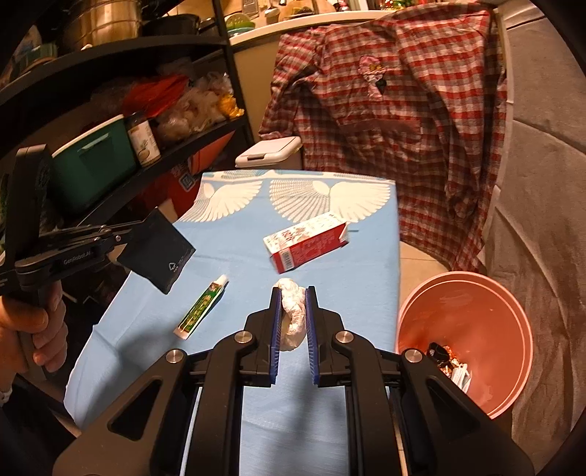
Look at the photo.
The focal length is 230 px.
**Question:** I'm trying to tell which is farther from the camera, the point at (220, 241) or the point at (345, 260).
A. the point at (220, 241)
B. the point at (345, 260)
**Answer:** A

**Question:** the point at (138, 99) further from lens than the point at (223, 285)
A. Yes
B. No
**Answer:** A

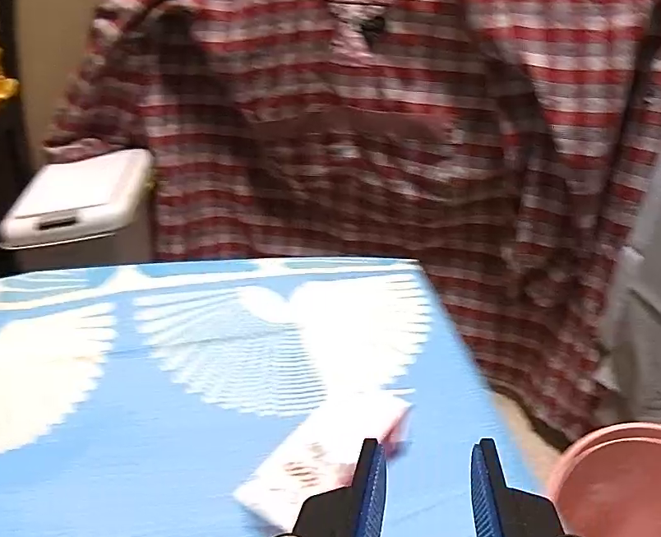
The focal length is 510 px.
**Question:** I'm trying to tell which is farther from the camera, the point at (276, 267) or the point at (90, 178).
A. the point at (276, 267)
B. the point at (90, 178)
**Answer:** B

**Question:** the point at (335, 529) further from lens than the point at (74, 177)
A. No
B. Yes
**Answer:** A

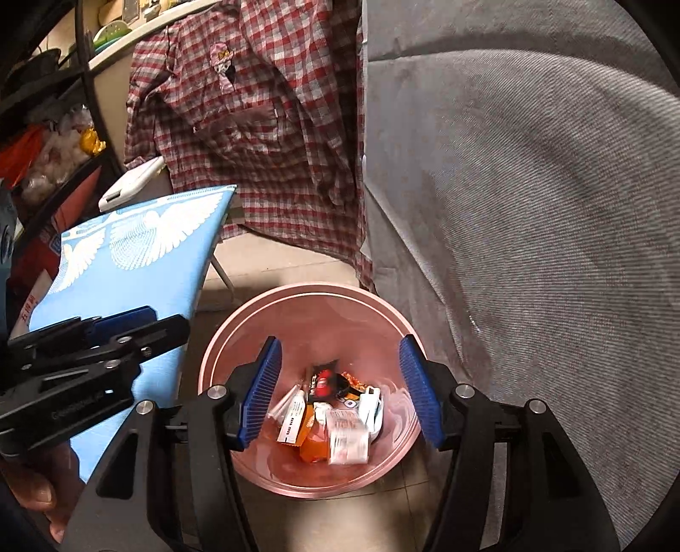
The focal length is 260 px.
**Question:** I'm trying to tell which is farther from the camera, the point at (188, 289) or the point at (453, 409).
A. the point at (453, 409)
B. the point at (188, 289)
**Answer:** B

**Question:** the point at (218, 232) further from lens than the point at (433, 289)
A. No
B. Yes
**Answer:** B

